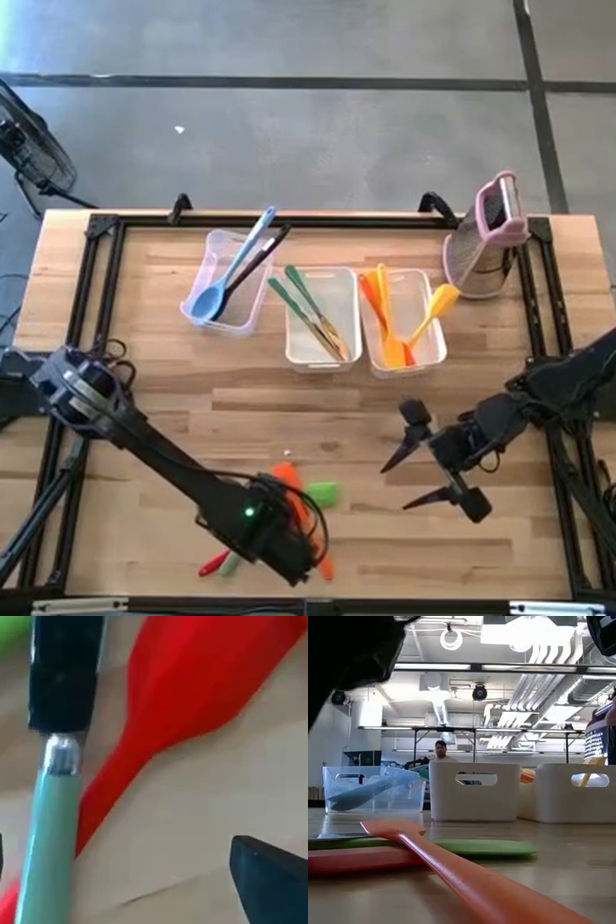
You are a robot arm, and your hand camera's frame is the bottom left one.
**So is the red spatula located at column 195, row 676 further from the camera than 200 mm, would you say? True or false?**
false

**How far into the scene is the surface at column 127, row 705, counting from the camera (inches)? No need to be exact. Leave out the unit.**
5

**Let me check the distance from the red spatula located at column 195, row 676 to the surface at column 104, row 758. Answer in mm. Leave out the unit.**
35

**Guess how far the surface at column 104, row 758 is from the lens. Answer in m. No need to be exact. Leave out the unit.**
0.12

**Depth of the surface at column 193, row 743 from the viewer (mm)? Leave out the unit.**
126

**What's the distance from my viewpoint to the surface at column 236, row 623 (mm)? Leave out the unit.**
109

